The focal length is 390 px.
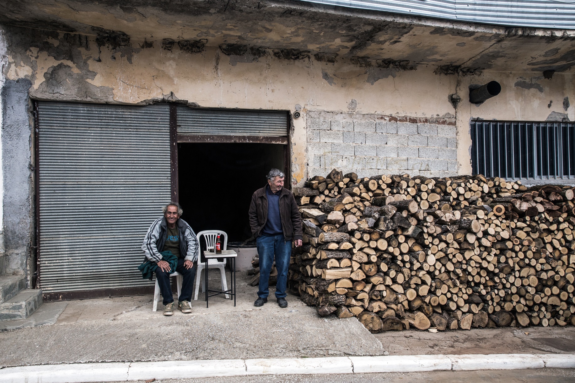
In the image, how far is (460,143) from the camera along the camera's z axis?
763 cm

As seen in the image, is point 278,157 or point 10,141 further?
point 278,157

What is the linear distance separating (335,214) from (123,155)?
3533 millimetres

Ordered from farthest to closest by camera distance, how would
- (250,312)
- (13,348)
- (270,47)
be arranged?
1. (270,47)
2. (250,312)
3. (13,348)

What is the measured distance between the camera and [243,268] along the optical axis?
25.9 feet

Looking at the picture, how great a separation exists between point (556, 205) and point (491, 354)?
273 cm

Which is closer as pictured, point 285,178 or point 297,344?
point 297,344

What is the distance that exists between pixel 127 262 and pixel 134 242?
337 mm

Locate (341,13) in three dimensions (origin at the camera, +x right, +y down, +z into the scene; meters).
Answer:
(0.77, -2.55, 5.50)

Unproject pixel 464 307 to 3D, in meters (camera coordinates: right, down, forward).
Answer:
(2.54, 1.66, 5.54)

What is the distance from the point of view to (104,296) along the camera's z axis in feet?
19.8

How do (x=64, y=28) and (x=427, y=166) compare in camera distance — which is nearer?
(x=64, y=28)

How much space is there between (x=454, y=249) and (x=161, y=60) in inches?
212

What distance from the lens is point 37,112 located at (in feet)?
19.2

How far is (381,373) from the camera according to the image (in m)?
4.25

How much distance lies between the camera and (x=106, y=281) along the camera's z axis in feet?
20.0

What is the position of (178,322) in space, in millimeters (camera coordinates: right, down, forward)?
(-1392, 1675, 4934)

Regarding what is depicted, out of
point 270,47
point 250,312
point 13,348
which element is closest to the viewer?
point 13,348

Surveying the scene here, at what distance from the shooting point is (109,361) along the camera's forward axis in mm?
4082

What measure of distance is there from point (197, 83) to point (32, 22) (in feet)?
7.95

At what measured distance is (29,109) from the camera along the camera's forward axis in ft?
18.9

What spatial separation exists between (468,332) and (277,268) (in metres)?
2.85

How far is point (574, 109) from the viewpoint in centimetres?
816
